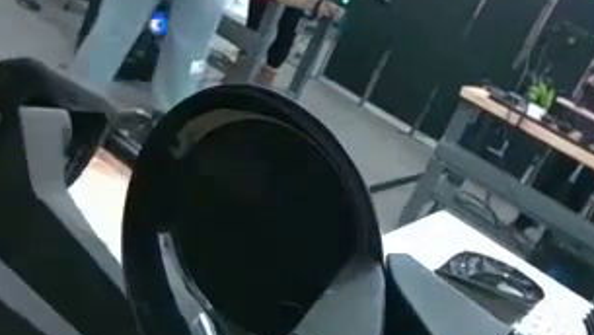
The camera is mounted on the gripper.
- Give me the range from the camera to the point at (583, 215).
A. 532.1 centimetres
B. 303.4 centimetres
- B.
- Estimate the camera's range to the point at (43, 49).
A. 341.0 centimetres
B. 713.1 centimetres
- A.
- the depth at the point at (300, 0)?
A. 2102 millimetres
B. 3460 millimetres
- B.
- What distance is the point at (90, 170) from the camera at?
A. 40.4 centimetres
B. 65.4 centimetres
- B.
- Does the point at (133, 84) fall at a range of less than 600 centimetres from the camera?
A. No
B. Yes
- B.
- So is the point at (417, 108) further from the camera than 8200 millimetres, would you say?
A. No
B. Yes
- A.
